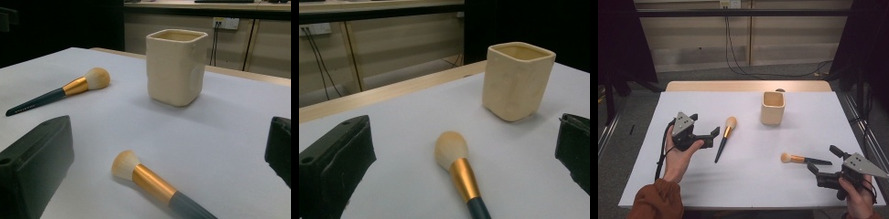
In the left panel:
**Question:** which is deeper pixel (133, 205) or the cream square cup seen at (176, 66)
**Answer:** the cream square cup seen at (176, 66)

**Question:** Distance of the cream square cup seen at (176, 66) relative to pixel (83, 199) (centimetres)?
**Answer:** 20.7 cm

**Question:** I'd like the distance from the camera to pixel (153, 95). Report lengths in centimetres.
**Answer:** 34.5 cm

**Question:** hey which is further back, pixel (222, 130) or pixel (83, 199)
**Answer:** pixel (222, 130)

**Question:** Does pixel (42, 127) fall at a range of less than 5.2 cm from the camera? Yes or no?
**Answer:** no

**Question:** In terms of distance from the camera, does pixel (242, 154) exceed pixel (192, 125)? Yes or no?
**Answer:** no

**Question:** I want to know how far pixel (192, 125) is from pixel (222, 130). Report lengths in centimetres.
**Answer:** 4.2 cm

